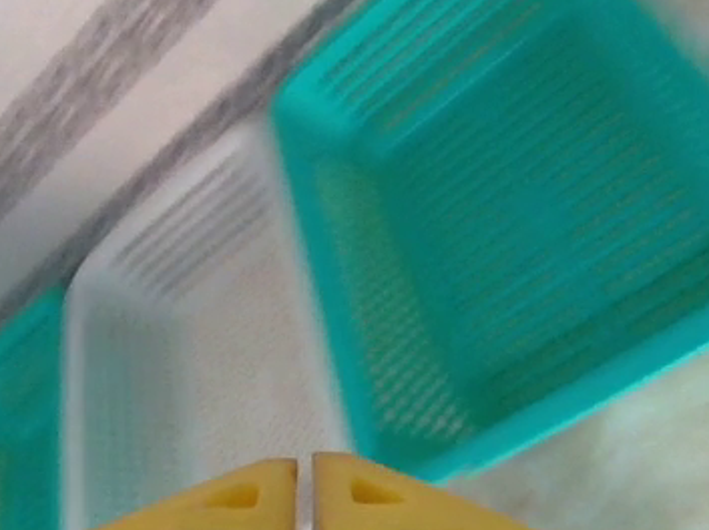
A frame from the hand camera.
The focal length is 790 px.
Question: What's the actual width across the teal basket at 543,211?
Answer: 0.252m, roughly.

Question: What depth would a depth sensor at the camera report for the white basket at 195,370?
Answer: About 0.719m.

